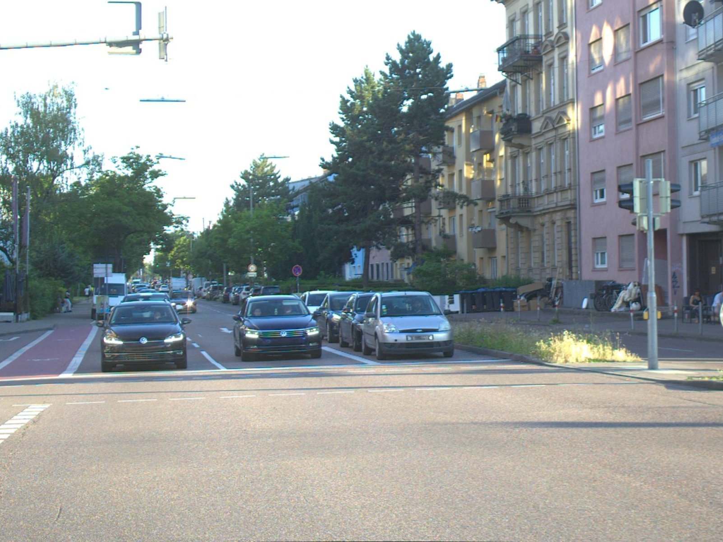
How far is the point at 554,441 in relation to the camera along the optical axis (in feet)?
41.4

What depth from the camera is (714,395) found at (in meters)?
17.2

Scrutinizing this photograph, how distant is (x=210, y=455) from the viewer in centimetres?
1209

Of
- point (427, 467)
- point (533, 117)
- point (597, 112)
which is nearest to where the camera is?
point (427, 467)

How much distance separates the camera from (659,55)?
195ft

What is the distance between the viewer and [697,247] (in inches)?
2254

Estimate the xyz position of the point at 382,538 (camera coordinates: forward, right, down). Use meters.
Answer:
(8.43, 0.11, 1.45)

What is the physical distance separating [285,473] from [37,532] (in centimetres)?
241

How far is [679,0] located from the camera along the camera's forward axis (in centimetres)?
5776

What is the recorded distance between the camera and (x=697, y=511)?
897 centimetres

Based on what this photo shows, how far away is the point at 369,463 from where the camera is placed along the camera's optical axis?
11.3m

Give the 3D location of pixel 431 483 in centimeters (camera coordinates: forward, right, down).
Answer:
(1034, 47, 141)

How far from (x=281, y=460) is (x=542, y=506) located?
2798mm

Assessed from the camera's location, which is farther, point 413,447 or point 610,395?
point 610,395

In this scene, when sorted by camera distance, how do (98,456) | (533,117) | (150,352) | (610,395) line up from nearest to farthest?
1. (98,456)
2. (610,395)
3. (150,352)
4. (533,117)

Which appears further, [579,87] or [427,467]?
[579,87]

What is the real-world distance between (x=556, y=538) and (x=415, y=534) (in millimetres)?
786

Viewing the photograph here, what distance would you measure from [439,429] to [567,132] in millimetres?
60562

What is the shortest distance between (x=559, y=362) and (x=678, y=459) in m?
13.6

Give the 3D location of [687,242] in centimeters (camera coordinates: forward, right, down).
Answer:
(5782, 1217, -104)

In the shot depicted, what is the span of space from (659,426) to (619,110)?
53323 millimetres

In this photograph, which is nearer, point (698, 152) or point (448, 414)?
point (448, 414)

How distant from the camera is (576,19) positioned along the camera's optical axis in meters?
71.2
